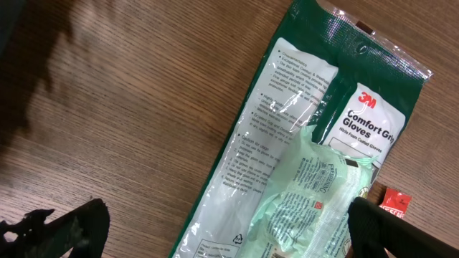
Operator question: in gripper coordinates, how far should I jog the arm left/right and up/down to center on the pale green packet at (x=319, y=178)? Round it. 6 centimeters right / 2 centimeters down
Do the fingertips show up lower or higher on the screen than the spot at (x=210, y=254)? Higher
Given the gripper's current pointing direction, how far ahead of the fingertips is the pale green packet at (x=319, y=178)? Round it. About 5 centimeters
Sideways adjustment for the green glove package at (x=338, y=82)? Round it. 8 centimeters right
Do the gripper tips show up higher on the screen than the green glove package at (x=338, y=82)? No
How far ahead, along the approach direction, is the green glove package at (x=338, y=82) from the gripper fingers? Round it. About 11 centimeters
